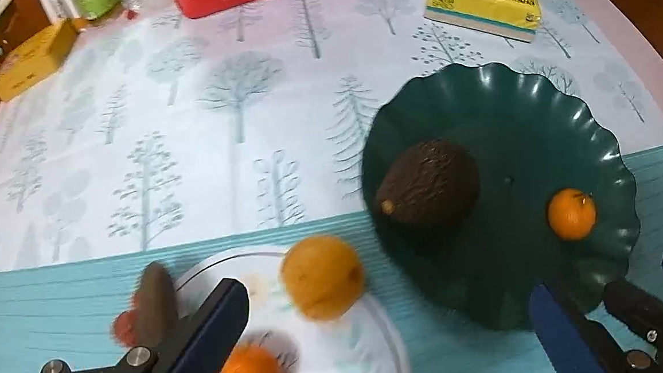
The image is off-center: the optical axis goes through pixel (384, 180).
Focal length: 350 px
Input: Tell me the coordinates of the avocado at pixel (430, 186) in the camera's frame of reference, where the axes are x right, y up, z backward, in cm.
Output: (2.8, -0.1, -21.9)
